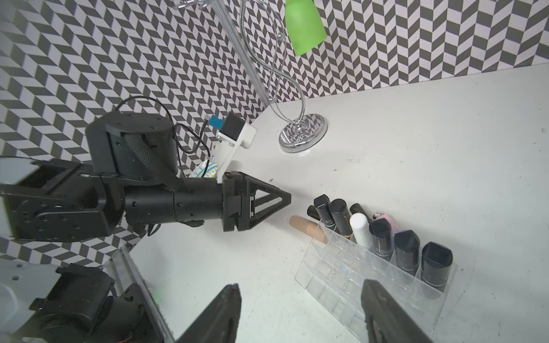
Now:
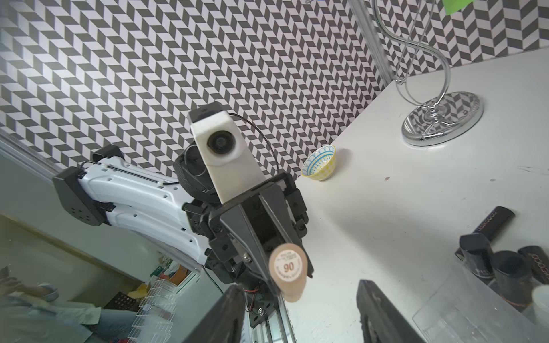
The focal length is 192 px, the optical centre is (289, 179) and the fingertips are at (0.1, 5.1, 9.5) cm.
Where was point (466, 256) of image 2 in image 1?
[319, 212]
